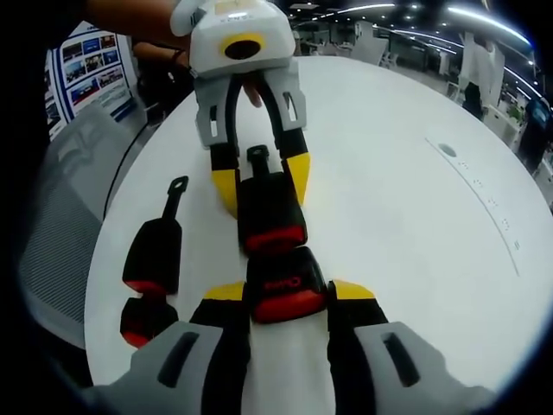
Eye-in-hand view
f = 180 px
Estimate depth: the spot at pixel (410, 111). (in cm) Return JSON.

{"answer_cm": 33.6}

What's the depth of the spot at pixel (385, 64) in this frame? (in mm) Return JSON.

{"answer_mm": 3026}

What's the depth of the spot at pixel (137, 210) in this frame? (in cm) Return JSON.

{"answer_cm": 20.2}

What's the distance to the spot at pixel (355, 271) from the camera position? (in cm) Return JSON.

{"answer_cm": 13.1}

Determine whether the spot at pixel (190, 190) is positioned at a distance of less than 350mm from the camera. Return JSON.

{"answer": true}

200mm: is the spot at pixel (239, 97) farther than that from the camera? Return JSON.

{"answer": true}

